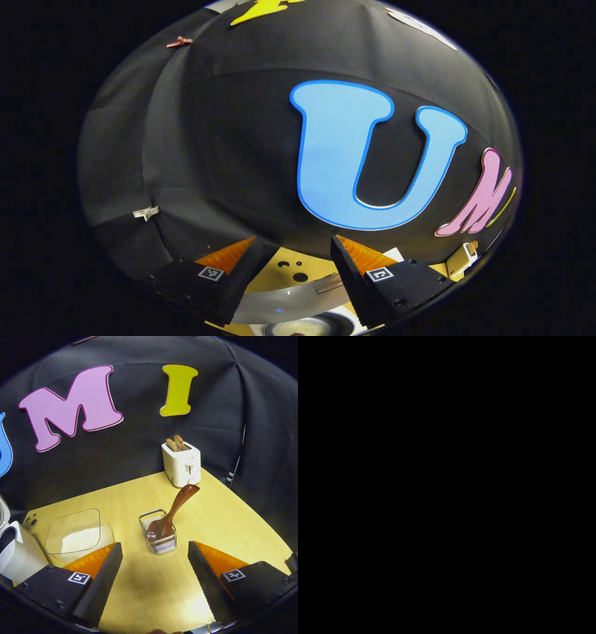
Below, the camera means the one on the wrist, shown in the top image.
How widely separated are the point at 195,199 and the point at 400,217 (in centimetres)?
59.7

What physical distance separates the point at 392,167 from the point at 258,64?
340 mm

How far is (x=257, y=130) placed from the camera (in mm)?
278

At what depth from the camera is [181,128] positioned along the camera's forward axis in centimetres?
32.8

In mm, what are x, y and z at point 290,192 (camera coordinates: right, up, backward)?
(-17, -50, -323)

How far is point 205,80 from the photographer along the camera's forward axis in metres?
0.258

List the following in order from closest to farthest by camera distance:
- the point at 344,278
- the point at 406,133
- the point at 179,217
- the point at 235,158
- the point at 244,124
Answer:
the point at 344,278 < the point at 406,133 < the point at 244,124 < the point at 235,158 < the point at 179,217

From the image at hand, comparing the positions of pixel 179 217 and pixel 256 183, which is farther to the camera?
pixel 179 217

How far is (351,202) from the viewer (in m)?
0.282

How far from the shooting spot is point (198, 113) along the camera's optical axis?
0.305 m

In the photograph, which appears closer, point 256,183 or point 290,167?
point 290,167

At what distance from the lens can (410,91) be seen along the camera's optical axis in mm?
159

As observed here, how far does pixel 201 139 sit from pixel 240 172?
164 millimetres

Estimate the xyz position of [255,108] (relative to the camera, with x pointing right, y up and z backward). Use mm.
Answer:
(-82, 139, -260)

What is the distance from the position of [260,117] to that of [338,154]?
165 mm

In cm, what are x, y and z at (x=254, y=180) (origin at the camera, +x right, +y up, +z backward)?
(-10.1, -2.3, -34.0)

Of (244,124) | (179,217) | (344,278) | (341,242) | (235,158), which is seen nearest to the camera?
(344,278)

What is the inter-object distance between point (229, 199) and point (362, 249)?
400 mm

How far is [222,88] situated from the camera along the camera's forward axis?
10.17 inches

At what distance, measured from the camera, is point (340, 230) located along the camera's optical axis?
341 mm

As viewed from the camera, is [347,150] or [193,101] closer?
[347,150]

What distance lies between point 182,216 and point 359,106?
612 millimetres

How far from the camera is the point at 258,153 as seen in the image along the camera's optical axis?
302 millimetres
